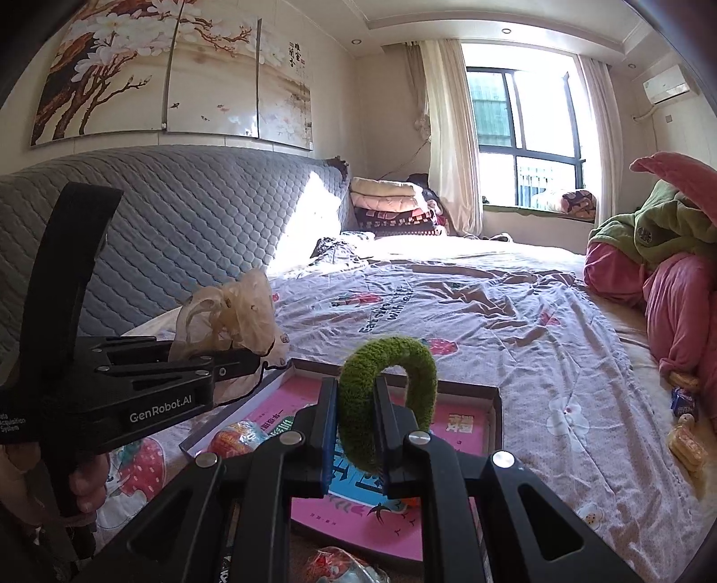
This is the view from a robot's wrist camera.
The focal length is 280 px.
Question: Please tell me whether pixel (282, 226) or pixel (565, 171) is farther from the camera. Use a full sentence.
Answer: Of the two, pixel (282, 226) and pixel (565, 171), the farther is pixel (565, 171).

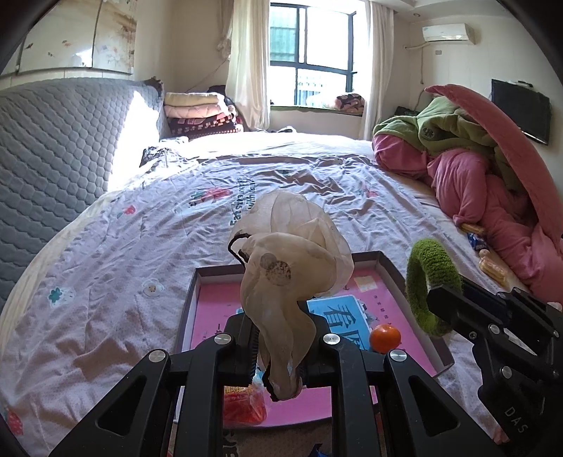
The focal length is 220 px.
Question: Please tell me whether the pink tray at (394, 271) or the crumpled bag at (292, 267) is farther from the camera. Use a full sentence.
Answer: Of the two, the pink tray at (394, 271) and the crumpled bag at (292, 267), the farther is the pink tray.

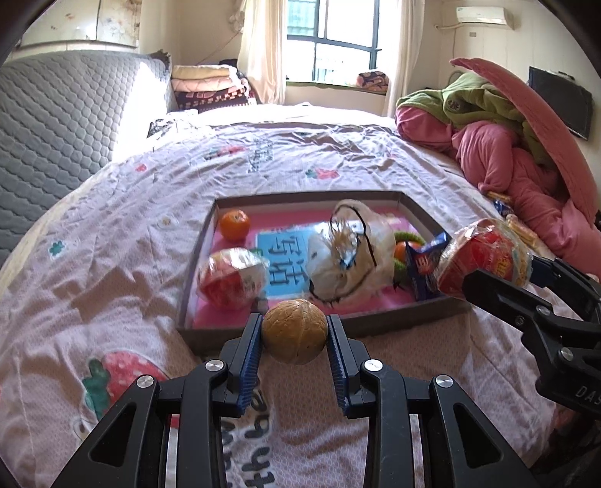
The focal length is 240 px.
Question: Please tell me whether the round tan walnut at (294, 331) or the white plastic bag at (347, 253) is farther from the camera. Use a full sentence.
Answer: Of the two, the round tan walnut at (294, 331) and the white plastic bag at (347, 253), the farther is the white plastic bag.

